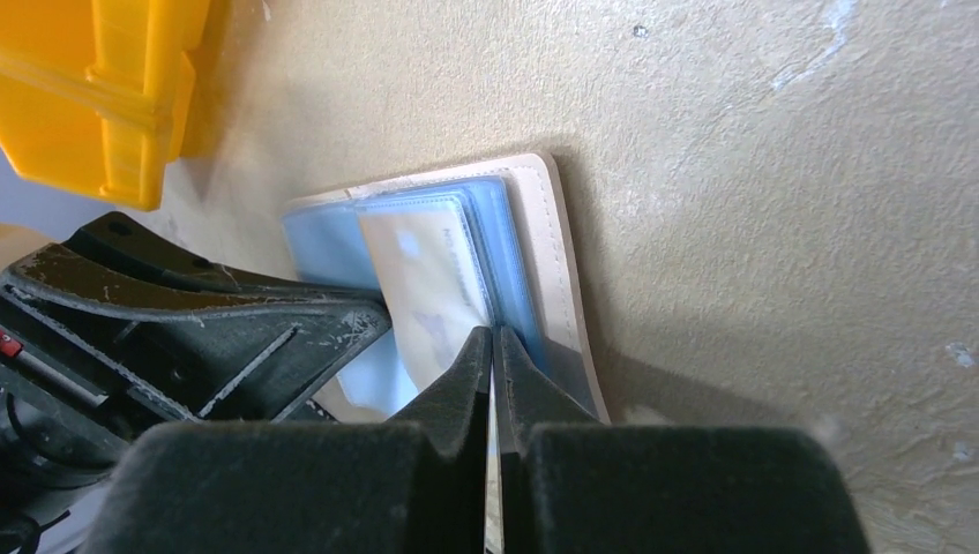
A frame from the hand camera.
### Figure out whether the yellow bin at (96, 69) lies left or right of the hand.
left

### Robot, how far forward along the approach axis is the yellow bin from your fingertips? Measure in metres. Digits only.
0.11

